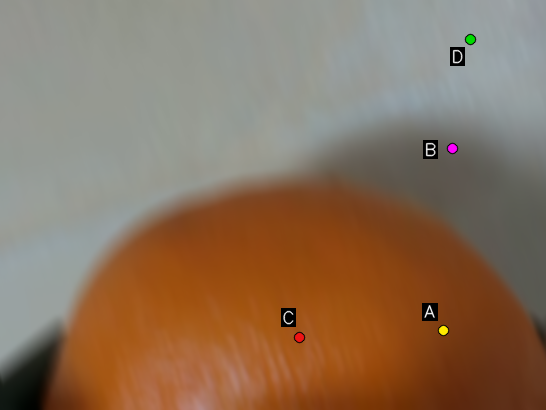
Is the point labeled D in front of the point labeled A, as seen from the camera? No.
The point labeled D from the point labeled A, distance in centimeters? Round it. 10
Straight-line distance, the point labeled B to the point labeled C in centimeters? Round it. 9
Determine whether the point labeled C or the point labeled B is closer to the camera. point labeled C
